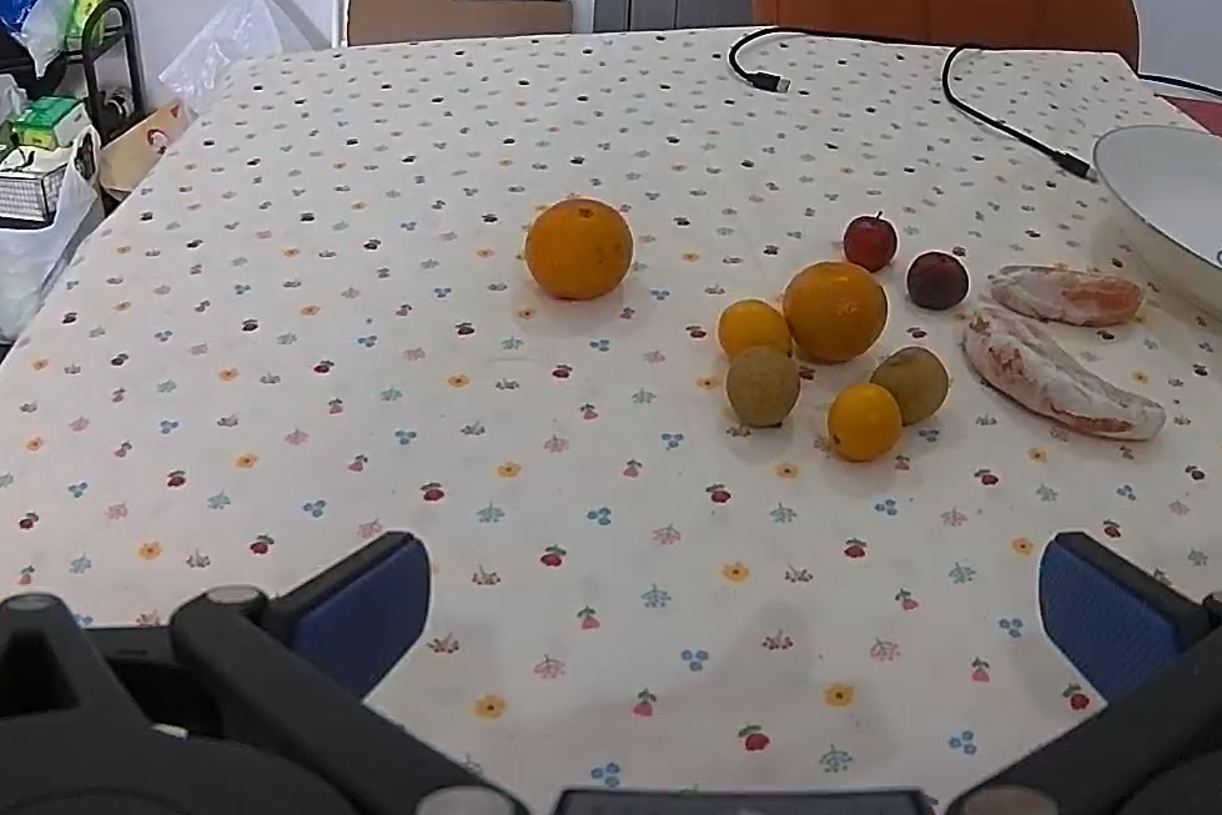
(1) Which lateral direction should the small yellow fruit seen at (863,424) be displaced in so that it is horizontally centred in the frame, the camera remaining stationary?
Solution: left
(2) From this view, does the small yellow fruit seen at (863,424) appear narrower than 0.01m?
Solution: no
